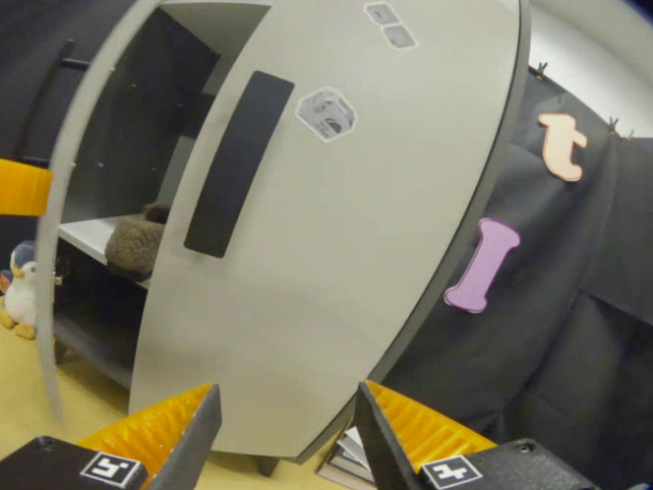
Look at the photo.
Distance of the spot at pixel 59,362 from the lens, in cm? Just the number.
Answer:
39.6
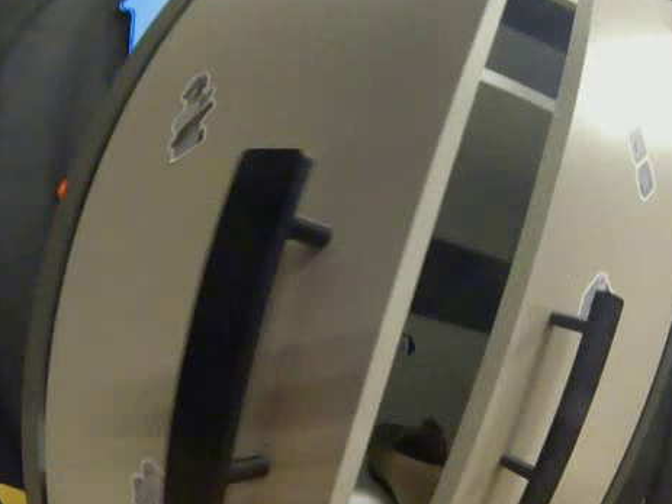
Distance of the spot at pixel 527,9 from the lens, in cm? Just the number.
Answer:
39.5
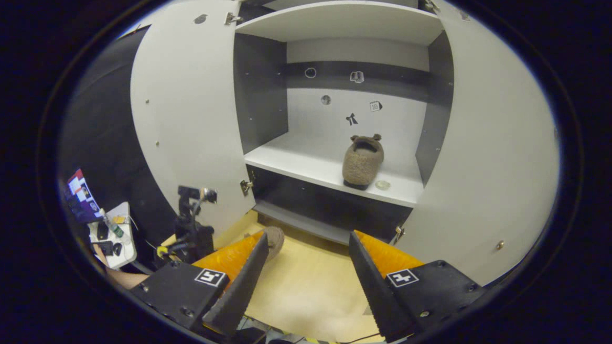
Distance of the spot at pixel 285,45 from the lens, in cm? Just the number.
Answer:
46.8
